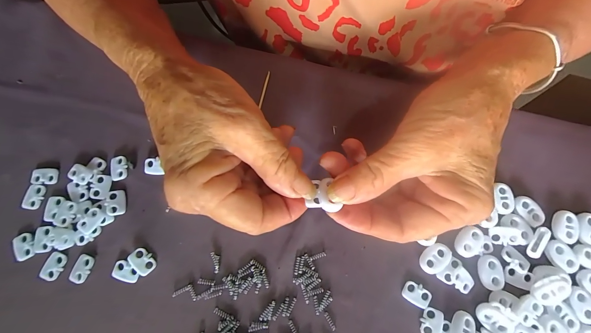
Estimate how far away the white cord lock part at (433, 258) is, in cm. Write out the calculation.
Endpoints: (423, 270), (447, 246)
Actual size ≈ 2.3 cm
Size in the image = √((447 − 423)² + (270 − 246)²) = 34 px
Focal length ≈ 260 px
Depth = focal length × actual size / size in the image = 260 × 2.3 / 34 = 17.6 cm
